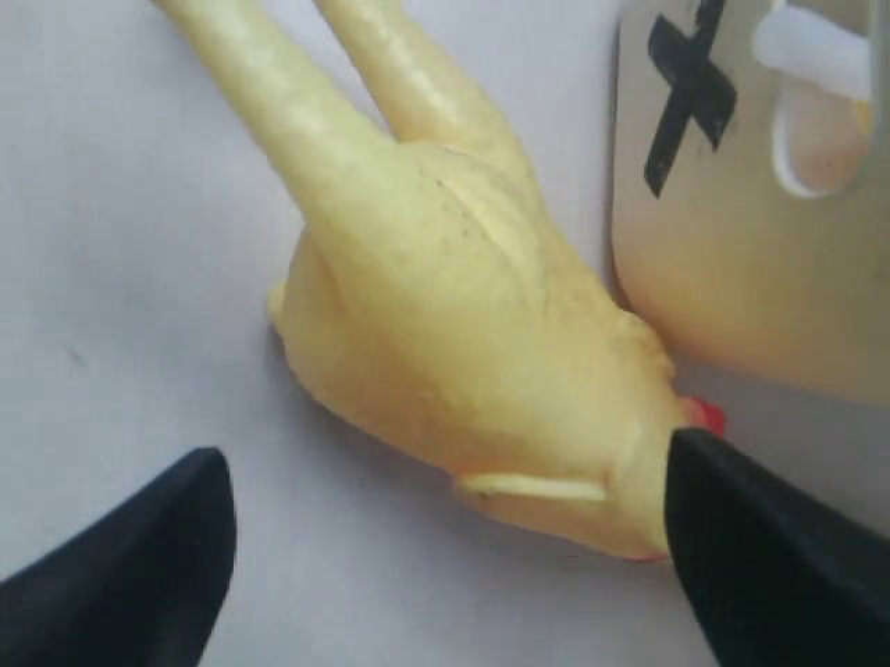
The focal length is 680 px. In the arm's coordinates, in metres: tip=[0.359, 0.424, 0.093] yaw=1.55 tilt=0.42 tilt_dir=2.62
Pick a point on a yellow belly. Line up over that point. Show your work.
Yellow belly: pixel (459, 349)
Spot straight below the gripper: (410, 451)
Offset right in the picture: about 0.005 m
Offset up in the picture: about 0.024 m
Picture right, in the arm's axes = (cos(yaw), sin(yaw)) = (cos(1.55), sin(1.55)) = (0.021, 1.000)
Picture up, in the arm's axes = (-sin(yaw), cos(yaw)) = (-1.000, 0.021)
Move = offset right * picture right + offset up * picture up = 0.005 * (0.021, 1.000) + 0.024 * (-1.000, 0.021) = (-0.024, 0.006) m
Goal = tip + move = (0.359, 0.424) + (-0.024, 0.006) = (0.335, 0.430) m
Distance to move = sqrt((-0.024)^2 + 0.006^2) = 0.025 m
Lined up before moving (within 0.02 m)? 0.025 >= 0.02, so no
